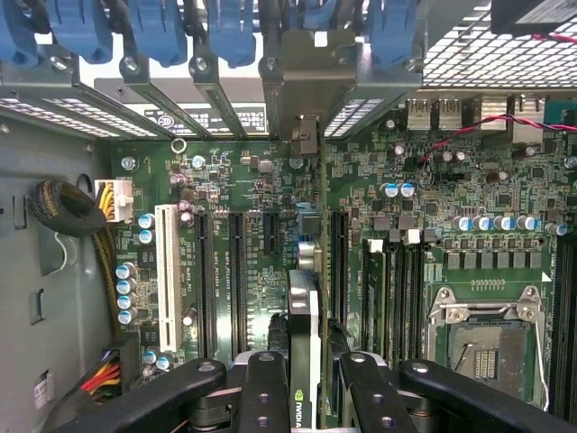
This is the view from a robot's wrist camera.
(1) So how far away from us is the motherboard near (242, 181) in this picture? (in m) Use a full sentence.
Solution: Measured from the camera, the motherboard near (242, 181) is 0.214 meters away.
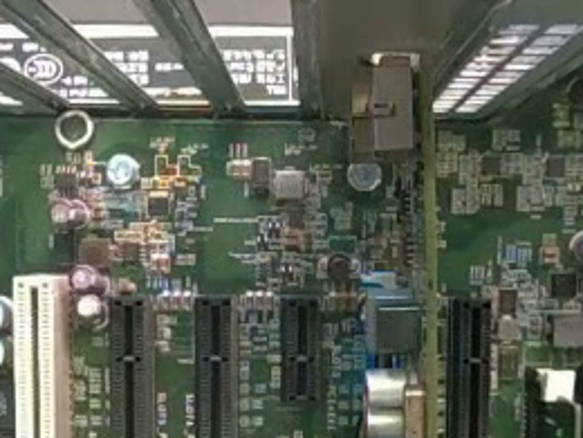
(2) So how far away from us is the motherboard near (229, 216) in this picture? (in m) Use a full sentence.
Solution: Measured from the camera, the motherboard near (229, 216) is 0.217 meters away.
